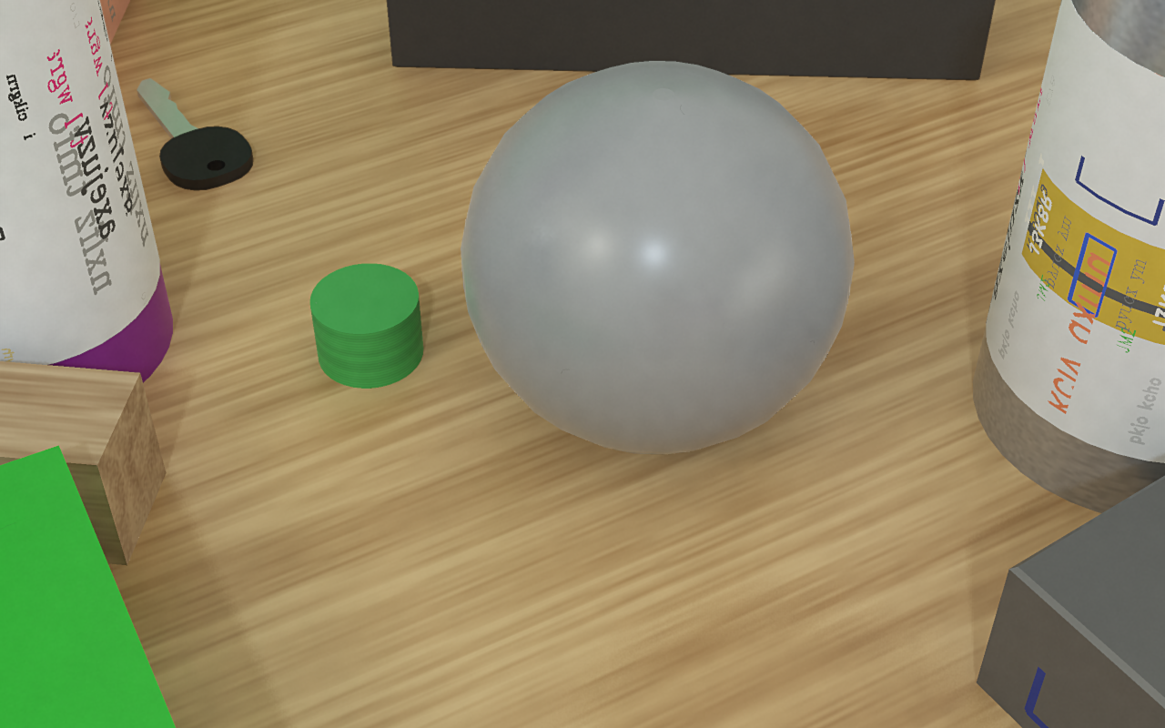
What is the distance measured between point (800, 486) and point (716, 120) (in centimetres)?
7.1

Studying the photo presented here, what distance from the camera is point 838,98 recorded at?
1.232 ft

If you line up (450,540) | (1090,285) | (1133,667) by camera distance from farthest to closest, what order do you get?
(450,540) > (1090,285) > (1133,667)

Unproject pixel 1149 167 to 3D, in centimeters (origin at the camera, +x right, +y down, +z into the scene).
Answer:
(8.4, -2.9, 23.5)

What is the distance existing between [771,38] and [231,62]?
0.13 meters

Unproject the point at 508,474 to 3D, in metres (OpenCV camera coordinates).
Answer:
(-0.013, 0.020, 0.287)

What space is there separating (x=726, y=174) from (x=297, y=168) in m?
0.14

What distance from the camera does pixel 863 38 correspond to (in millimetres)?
374

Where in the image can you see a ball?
(657, 257)

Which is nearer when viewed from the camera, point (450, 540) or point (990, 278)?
point (450, 540)

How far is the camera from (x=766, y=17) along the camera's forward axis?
371 mm

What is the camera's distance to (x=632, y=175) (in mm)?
246

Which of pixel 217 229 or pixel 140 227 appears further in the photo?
pixel 217 229

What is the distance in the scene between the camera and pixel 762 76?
38.2cm

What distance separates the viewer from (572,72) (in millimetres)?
383

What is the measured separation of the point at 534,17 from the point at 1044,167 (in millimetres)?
153

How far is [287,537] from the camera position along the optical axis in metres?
0.28

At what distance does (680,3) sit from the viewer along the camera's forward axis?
0.37 metres
